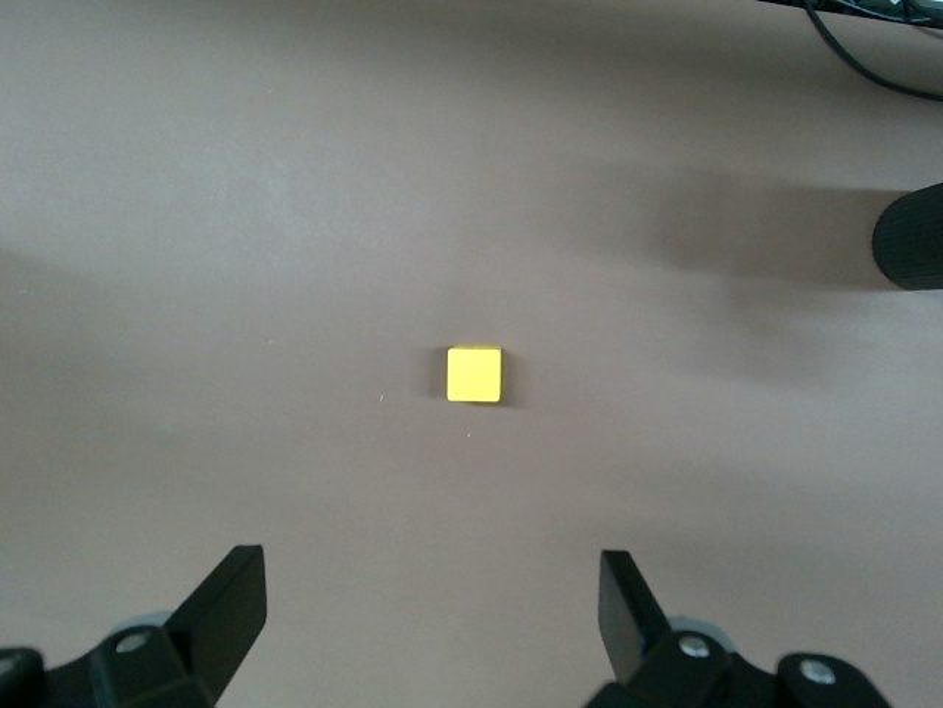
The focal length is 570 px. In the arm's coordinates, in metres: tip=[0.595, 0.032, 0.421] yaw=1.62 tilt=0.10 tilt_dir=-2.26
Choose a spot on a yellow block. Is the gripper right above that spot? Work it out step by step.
Yellow block: pixel (473, 376)
Spot straight below the gripper: (489, 400)
Gap right in the image ~ -0.014 m
Gap up in the image ~ 0.023 m
Image right, in the arm's axes = (cos(yaw), sin(yaw)) = (cos(1.62), sin(1.62)) = (-0.049, 0.999)
Image up, in the arm's axes = (-sin(yaw), cos(yaw)) = (-0.999, -0.049)
Move = gap right * image right + gap up * image up = -0.014 * (-0.049, 0.999) + 0.023 * (-0.999, -0.049) = (-0.022, -0.015) m
Target = tip + move = (0.595, 0.032) + (-0.022, -0.015) = (0.573, 0.017) m
Distance to move = sqrt((-0.022)**2 + (-0.015)**2) = 0.027 m
Lined up (within 0.02 m)? 0.027 >= 0.02, so no
